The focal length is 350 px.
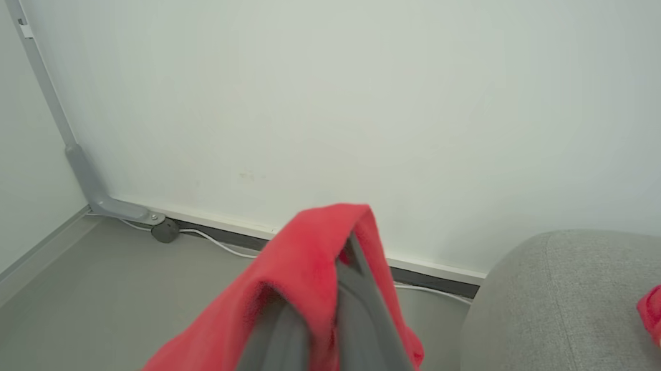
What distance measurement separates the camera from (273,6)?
0.488 m

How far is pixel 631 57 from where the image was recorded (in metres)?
0.387

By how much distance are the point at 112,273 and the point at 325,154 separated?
50.2 cm

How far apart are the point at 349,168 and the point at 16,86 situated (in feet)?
1.827

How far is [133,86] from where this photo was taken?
2.011 feet

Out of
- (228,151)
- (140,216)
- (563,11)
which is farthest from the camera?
(140,216)

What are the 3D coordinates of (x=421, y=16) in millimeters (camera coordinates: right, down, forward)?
(110, -206, 439)

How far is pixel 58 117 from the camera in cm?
61.2

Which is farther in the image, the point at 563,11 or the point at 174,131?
the point at 174,131

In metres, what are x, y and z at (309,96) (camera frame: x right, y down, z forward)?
(-0.031, -0.136, 0.544)

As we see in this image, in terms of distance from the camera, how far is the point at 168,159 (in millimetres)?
687

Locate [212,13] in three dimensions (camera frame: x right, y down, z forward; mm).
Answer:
(-170, -250, 507)

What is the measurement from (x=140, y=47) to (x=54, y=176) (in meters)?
0.298

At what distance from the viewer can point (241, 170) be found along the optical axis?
0.661m

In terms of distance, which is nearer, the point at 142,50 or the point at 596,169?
the point at 596,169

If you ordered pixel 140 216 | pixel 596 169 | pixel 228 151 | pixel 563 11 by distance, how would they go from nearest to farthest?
pixel 563 11 → pixel 596 169 → pixel 228 151 → pixel 140 216

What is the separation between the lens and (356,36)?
0.477 metres

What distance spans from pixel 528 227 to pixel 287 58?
0.429m

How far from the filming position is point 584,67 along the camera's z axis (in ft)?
1.336

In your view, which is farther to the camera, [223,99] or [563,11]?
[223,99]

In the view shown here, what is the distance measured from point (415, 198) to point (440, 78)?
0.188 m

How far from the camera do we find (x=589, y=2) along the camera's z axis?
37.6 centimetres

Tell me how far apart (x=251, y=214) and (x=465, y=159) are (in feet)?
1.363
